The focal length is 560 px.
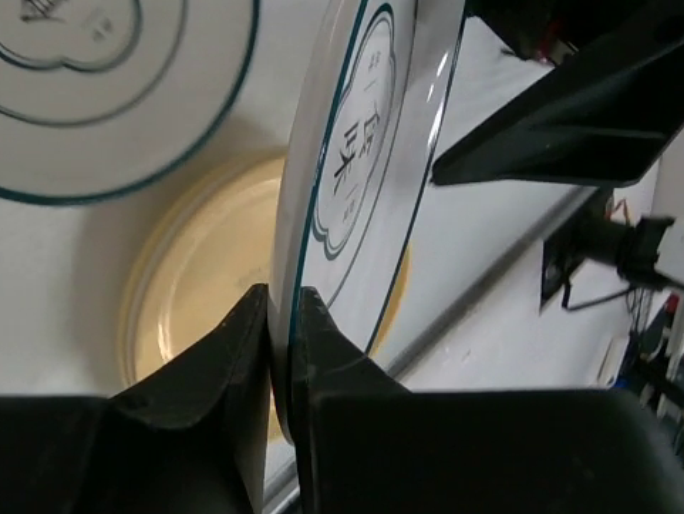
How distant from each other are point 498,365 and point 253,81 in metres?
0.536

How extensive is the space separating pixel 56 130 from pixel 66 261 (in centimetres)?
6.5

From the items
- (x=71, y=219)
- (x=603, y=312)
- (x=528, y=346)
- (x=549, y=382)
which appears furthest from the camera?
(x=603, y=312)

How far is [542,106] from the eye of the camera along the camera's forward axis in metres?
0.177

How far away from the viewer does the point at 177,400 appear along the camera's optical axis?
0.241 ft

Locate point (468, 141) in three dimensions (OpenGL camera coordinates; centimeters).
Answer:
(4.1, 3.8, -18.4)

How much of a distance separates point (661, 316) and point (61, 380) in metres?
1.516

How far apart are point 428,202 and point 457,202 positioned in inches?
1.91

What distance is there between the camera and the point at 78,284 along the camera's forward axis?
0.886 feet

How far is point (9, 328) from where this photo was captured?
251mm

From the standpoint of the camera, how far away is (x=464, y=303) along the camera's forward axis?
60.3 centimetres

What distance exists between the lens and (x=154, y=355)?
0.282 metres

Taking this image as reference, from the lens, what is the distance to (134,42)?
0.244m

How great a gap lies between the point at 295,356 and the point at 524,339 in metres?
0.714

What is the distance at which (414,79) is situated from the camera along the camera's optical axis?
0.629 feet

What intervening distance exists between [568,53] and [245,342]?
0.663 ft

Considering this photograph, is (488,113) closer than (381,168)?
No

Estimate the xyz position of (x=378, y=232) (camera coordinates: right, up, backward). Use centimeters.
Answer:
(1.4, 0.9, -21.2)

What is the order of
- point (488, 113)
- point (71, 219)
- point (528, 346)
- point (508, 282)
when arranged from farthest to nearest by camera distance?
point (528, 346) > point (508, 282) > point (488, 113) > point (71, 219)

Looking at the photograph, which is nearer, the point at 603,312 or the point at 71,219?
the point at 71,219

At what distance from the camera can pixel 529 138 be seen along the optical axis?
186mm

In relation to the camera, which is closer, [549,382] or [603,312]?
[549,382]

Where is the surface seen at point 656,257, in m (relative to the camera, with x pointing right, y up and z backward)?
(0.362, 0.001, -0.666)
